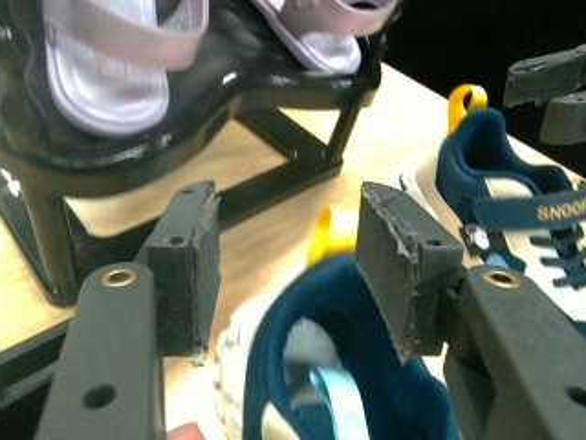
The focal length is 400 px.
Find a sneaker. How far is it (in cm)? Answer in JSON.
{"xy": [315, 382], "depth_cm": 16.7}
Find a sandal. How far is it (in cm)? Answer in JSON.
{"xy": [110, 50], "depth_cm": 14.7}
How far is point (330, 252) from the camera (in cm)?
16.2
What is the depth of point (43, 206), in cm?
18.4
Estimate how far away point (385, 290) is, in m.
0.095
